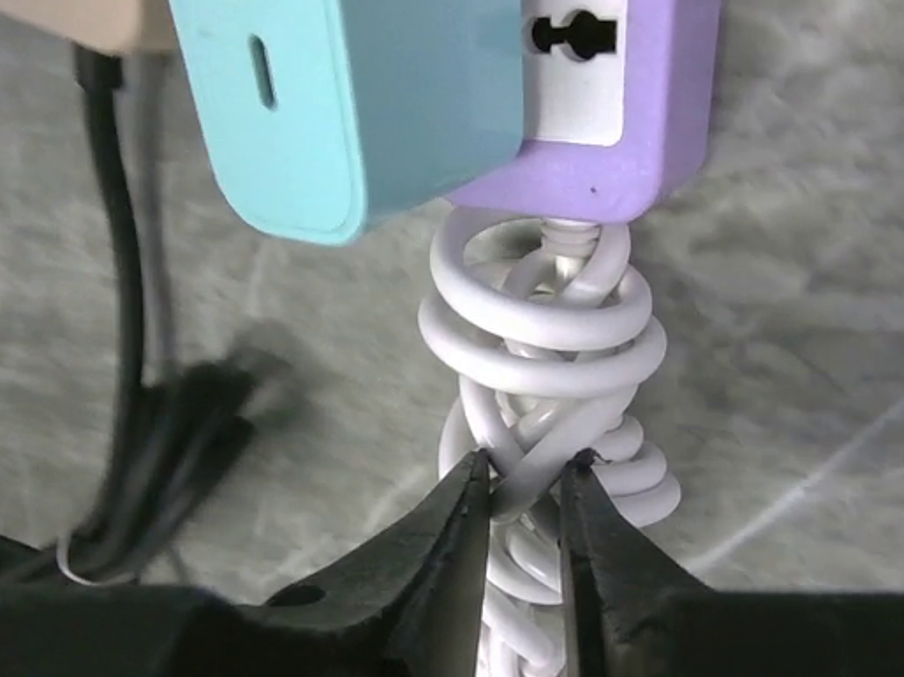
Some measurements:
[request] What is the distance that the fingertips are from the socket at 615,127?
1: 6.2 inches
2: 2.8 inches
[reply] 2: 2.8 inches
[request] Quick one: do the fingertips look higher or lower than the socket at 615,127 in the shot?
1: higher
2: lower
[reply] 2: lower
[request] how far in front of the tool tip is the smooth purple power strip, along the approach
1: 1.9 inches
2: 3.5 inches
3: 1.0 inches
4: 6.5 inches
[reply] 3: 1.0 inches
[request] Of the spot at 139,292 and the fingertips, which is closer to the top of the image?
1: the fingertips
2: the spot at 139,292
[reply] 2: the spot at 139,292
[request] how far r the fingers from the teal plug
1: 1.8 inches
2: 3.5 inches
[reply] 2: 3.5 inches
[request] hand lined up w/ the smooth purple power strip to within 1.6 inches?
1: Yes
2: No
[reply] 2: No
